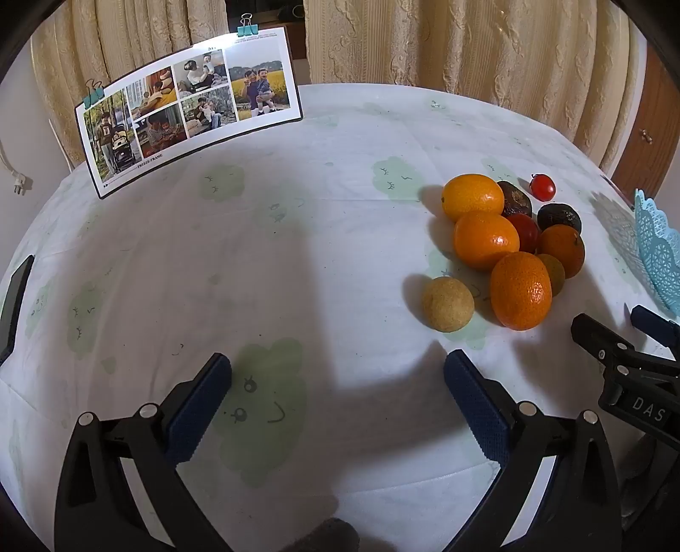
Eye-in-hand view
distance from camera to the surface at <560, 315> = 0.120m
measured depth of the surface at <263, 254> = 0.151m
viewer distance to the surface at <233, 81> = 0.228m
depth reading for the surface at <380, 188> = 0.190m
